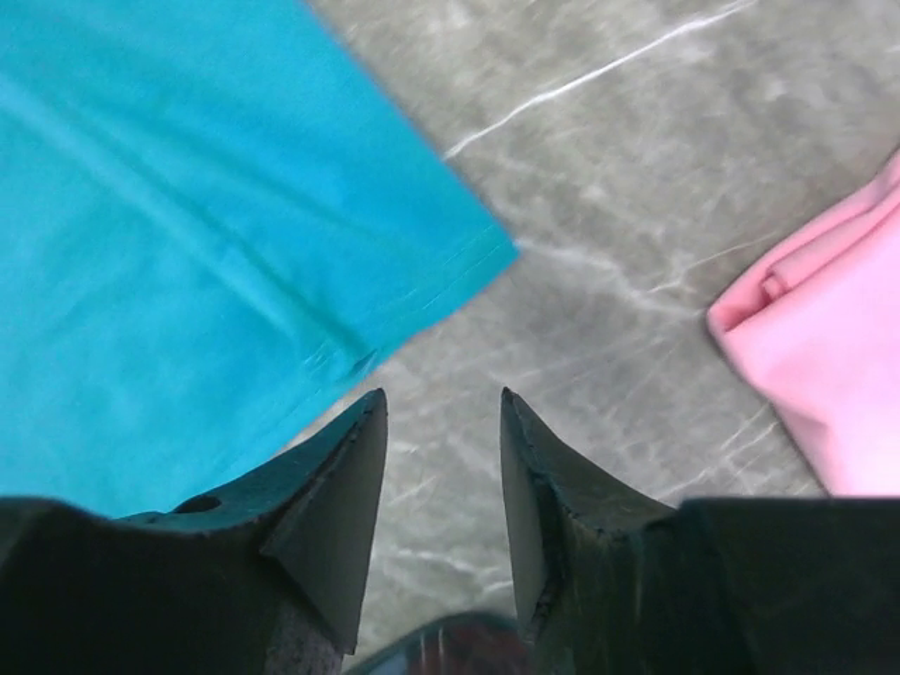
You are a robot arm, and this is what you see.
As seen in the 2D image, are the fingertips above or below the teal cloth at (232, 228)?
below
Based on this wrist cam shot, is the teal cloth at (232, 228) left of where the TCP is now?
yes
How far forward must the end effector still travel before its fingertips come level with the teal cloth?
3.1 inches
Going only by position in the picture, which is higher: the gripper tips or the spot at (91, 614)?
the gripper tips
